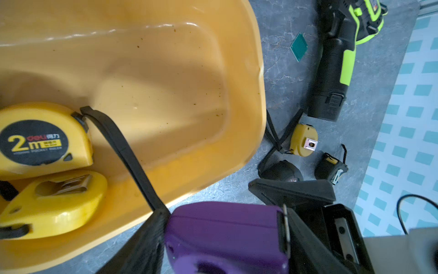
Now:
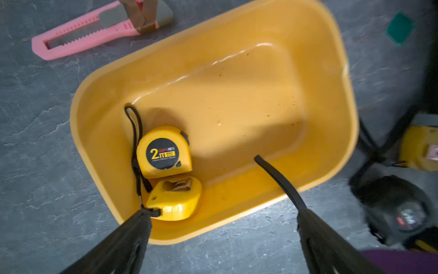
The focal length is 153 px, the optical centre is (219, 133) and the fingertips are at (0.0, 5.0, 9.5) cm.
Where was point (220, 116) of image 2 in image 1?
[137, 98]
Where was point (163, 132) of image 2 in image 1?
[36, 111]
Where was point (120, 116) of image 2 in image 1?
out of view
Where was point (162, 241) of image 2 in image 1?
[35, 266]
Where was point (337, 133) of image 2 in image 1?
[251, 126]
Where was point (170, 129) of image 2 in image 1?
[52, 107]
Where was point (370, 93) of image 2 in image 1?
[277, 95]
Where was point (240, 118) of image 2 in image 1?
[163, 103]
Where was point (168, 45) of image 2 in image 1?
out of view
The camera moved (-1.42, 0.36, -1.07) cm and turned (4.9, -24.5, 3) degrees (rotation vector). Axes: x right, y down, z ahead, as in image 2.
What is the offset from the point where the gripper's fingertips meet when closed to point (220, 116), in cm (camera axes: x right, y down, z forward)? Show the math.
Same point in image 1: (137, 98)
Lens distortion: small
Without the rotation = (137, 98) rotated by (-4.9, 24.5, -3) degrees = (209, 117)
Disparity in x = 209 - 220 = -11 px
Pixels from centre = 209 - 219 = -10 px
Depth = (focal length * move right - pixels from centre * move ahead) / disparity = (153 * (-1.42) - (-10) * (-1.07)) / (-11) = (-217.26 - 10.7) / (-11) = -227.96 / (-11) = 20.7 cm
Right of the camera = (x - centre x) * depth / focal length = (220 - 219) * 20.7 / 153 = 0.1 cm
Down from the camera = (y - centre y) * depth / focal length = (116 - 133) * 20.7 / 153 = -2.3 cm
From the fingertips = (right, down, depth) - fingertips = (0.1, -2.3, 20.7) - (0.0, 5.0, 9.5) = (0.1, -7.3, 11.2) cm
If I closed now, would that point be between the fingertips? no
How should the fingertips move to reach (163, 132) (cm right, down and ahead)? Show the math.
Same point in image 1: (36, 111)
Lens distortion: small
Without the rotation = (36, 111) rotated by (-4.9, 24.5, -3) degrees = (146, 134)
Disparity in x = 146 - 163 = -17 px
Pixels from centre = 146 - 219 = -73 px
Depth = (focal length * move right - pixels from centre * move ahead) / disparity = (153 * (-1.42) - (-73) * (-1.07)) / (-17) = (-217.26 - 78.11) / (-17) = -295.37 / (-17) = 17.4 cm
Right of the camera = (x - centre x) * depth / focal length = (163 - 219) * 17.4 / 153 = -6.4 cm
Down from the camera = (y - centre y) * depth / focal length = (132 - 133) * 17.4 / 153 = -0.1 cm
From the fingertips = (right, down, depth) - fingertips = (-6.4, -0.1, 17.4) - (0.0, 5.0, 9.5) = (-6.4, -5.1, 7.9) cm
If I closed now, would that point be between the fingertips? no
